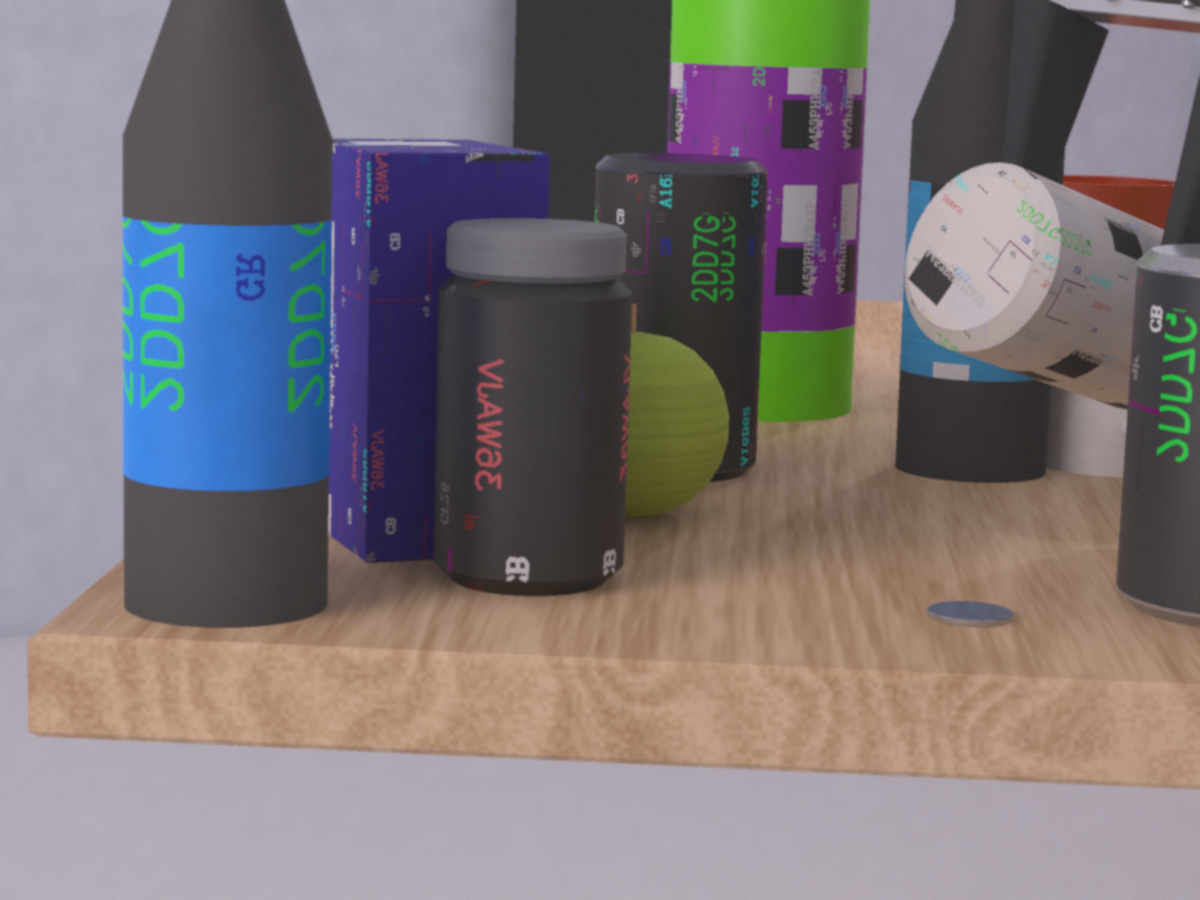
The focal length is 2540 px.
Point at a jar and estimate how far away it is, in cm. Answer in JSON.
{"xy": [532, 406], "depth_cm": 76.0}
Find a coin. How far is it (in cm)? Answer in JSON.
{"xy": [970, 614], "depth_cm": 76.1}
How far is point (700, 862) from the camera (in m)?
2.69
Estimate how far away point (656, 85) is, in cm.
378.2
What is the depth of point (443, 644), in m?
0.71
